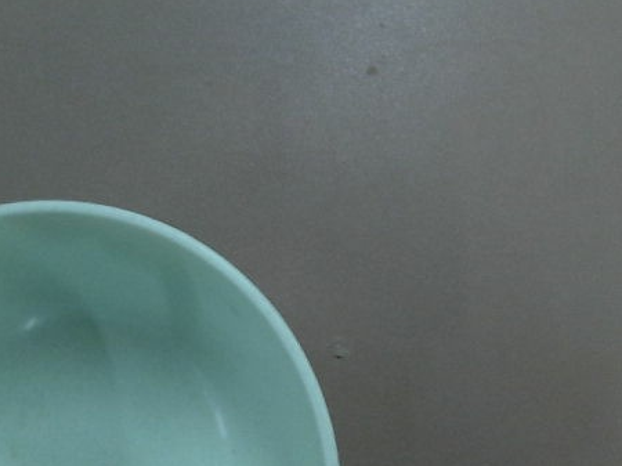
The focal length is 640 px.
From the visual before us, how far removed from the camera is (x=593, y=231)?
0.682 ft

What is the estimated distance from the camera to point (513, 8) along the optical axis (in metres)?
0.220

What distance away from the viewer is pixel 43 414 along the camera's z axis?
0.187 m

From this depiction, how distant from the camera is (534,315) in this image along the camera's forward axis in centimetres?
20.3

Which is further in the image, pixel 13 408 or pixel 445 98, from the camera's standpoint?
pixel 445 98

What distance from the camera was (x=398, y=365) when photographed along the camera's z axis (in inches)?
7.79

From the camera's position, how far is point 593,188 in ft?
0.690

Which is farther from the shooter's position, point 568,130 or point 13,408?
point 568,130

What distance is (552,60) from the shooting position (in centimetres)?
21.7

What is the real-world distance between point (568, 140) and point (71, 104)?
0.162 meters

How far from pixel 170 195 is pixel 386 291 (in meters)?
0.075

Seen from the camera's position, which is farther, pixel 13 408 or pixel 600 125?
pixel 600 125

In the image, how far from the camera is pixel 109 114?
0.681 ft

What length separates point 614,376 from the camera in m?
0.200

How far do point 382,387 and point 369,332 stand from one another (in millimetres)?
17

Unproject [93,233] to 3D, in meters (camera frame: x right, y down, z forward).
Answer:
(-0.059, 0.000, 0.172)

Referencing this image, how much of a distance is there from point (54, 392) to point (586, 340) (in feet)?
0.540

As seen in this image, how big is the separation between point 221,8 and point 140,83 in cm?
3.7

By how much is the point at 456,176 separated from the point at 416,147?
0.016 metres

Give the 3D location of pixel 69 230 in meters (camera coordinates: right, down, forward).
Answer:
(-0.066, -0.001, 0.171)

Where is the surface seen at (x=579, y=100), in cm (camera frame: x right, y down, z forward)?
(8.8, -4.3, 21.5)
